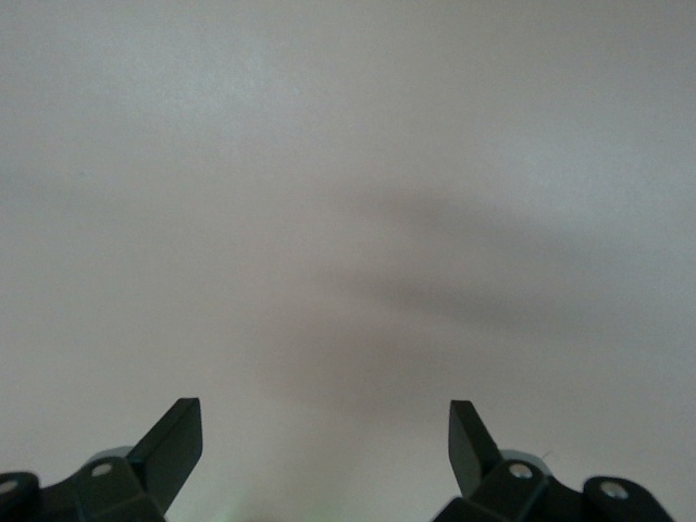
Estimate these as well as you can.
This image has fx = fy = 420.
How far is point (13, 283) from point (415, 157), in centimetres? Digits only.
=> 56.3
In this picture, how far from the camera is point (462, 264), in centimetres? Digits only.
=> 53.2
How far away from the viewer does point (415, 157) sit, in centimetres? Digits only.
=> 49.9
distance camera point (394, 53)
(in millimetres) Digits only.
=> 471
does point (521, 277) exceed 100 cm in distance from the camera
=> No.
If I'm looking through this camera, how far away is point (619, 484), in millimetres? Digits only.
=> 91
